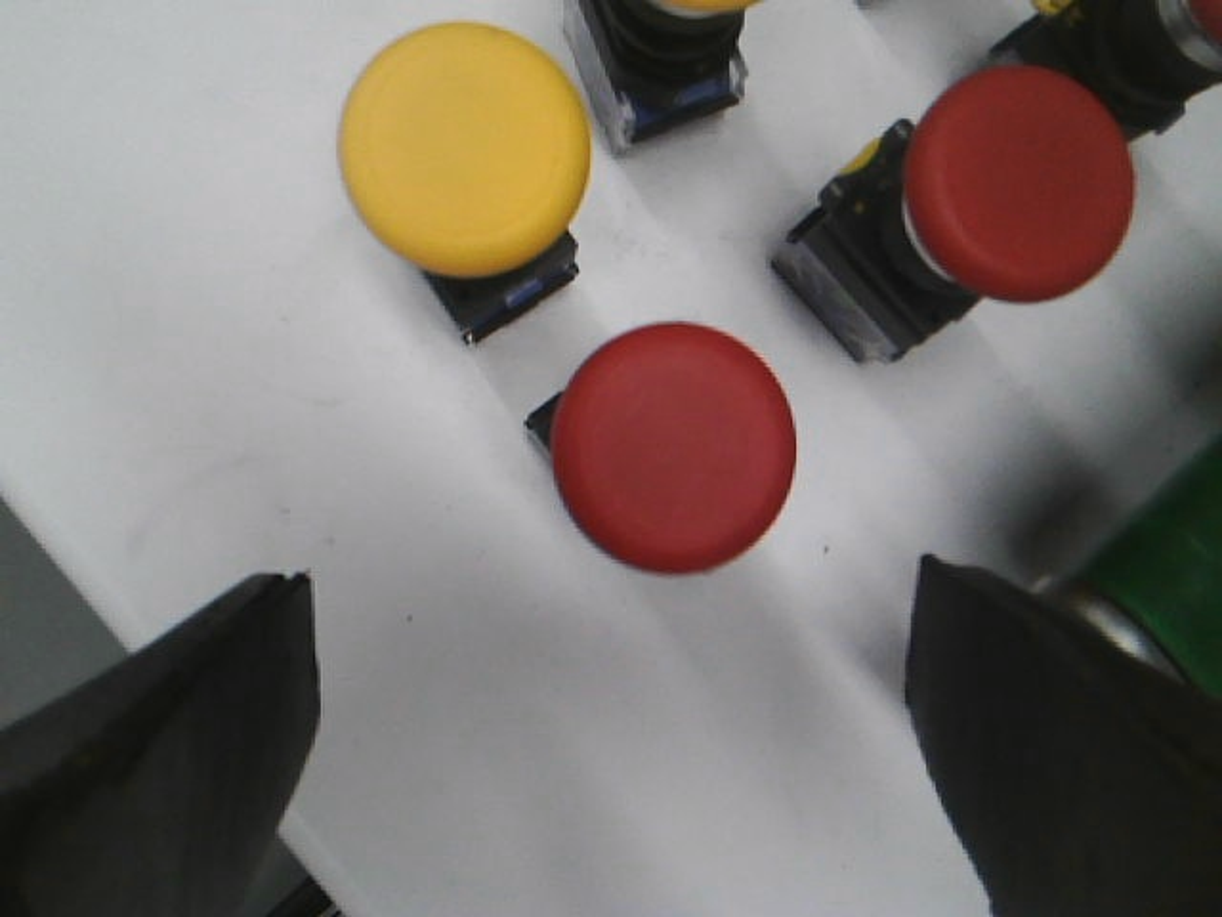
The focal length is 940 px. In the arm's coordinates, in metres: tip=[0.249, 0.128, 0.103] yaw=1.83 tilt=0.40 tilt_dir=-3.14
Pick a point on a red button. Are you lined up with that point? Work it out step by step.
Red button: at (673, 430)
Going straight down, the gripper lands at: (552, 572)
Error right in the image ≈ 0.012 m
Error up in the image ≈ 0.033 m
Image right, in the arm's axes = (cos(yaw), sin(yaw)) = (cos(1.83), sin(1.83)) = (-0.256, 0.967)
Image up, in the arm's axes = (-sin(yaw), cos(yaw)) = (-0.967, -0.256)
Move = error right × image right + error up × image up = 0.012 × (-0.256, 0.967) + 0.033 × (-0.967, -0.256) = (-0.035, 0.003) m
Goal = tip + move = (0.249, 0.128) + (-0.035, 0.003) = (0.214, 0.131) m
Distance to move = √((-0.035)² + 0.003²) = 0.035 m
Lined up (within 0.02 m)? 0.035 ≥ 0.02, so no
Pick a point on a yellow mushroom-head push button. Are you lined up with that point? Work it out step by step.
Yellow mushroom-head push button: at (659, 62)
Going straight down, the gripper lands at: (552, 572)
Error right in the image ≈ 0.015 m
Error up in the image ≈ 0.106 m
Image right, in the arm's axes = (cos(yaw), sin(yaw)) = (cos(1.83), sin(1.83)) = (-0.256, 0.967)
Image up, in the arm's axes = (-sin(yaw), cos(yaw)) = (-0.967, -0.256)
Move = error right × image right + error up × image up = 0.015 × (-0.256, 0.967) + 0.106 × (-0.967, -0.256) = (-0.106, -0.013) m
Goal = tip + move = (0.249, 0.128) + (-0.106, -0.013) = (0.143, 0.115) m
Distance to move = √((-0.106)² + (-0.013)²) = 0.107 m
Lined up (within 0.02 m)? 0.107 ≥ 0.02, so no
